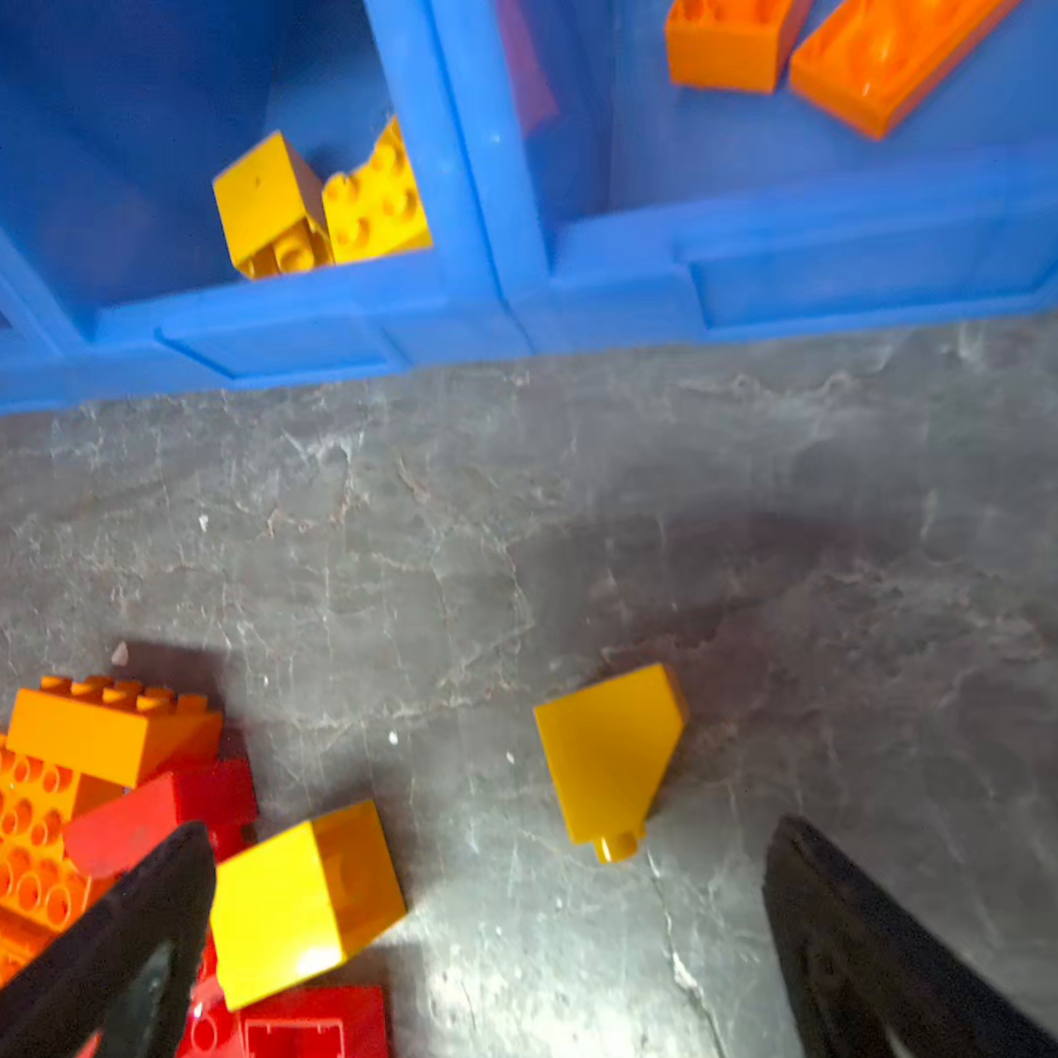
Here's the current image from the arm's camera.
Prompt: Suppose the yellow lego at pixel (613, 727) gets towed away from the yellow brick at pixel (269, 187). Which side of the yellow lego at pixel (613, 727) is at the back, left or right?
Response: left

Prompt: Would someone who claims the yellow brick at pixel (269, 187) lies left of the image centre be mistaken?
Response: no

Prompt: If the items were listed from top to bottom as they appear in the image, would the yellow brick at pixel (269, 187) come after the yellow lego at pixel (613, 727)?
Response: no

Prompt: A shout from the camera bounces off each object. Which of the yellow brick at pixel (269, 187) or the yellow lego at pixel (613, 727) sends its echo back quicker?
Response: the yellow lego

